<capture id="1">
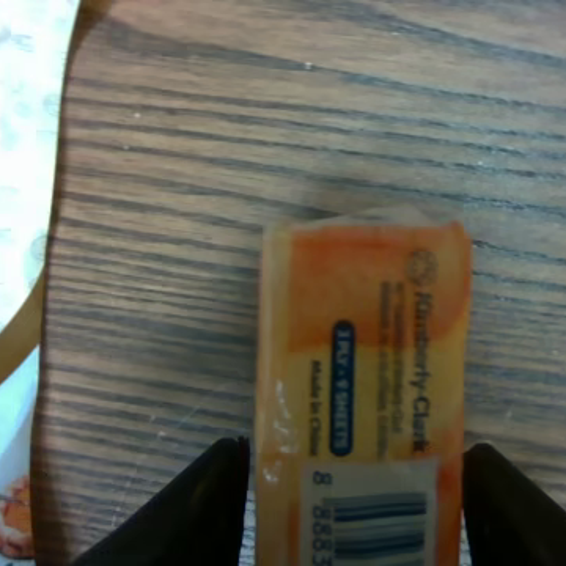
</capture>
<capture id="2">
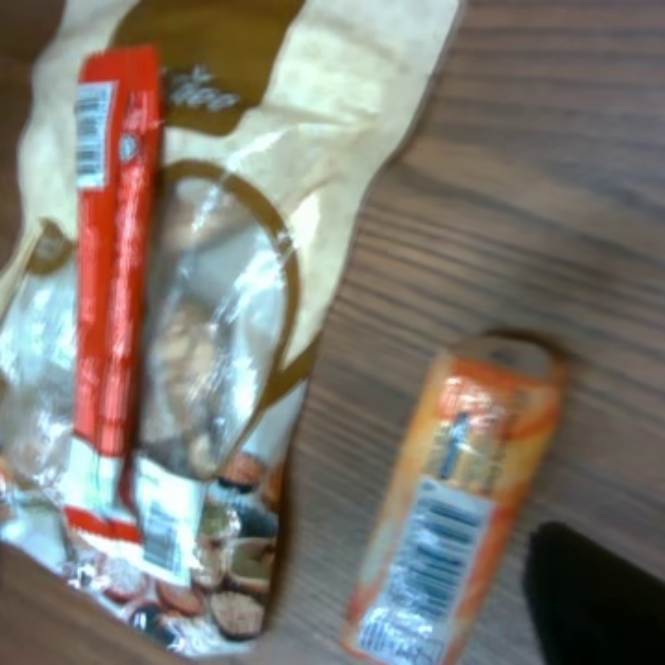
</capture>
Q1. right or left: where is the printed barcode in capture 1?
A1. Right

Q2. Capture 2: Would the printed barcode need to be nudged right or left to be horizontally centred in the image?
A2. Right

